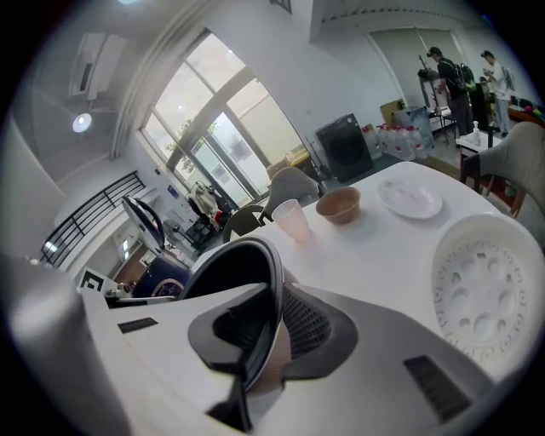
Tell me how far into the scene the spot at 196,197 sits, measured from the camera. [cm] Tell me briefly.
Along the camera's viewing axis, the spot at 196,197 is 350.0 centimetres out.
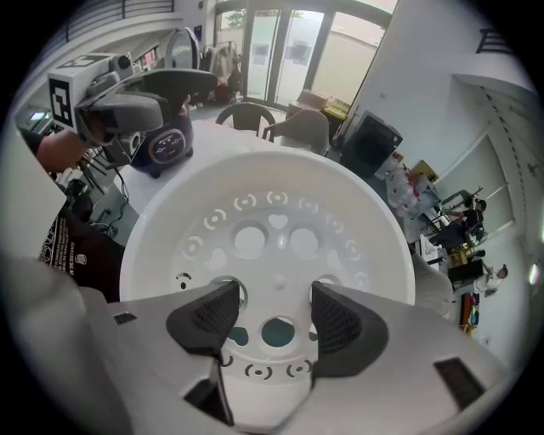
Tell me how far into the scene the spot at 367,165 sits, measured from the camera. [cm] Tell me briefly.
Along the camera's viewing axis, the spot at 367,165 is 175.8 centimetres out.
